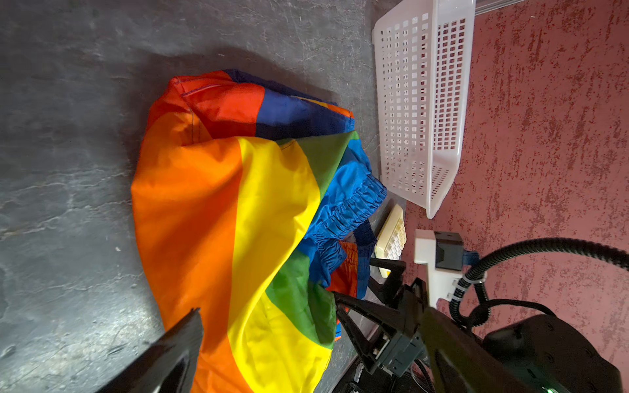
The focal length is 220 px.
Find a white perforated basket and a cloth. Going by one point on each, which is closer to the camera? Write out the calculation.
White perforated basket: pixel (422, 34), depth ≈ 28.8 cm
Cloth: pixel (245, 203), depth ≈ 15.4 cm
Depths: 15.4 < 28.8
Closer to the camera: cloth
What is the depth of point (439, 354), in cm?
8.3
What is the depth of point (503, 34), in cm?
49.7
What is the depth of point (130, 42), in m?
0.14
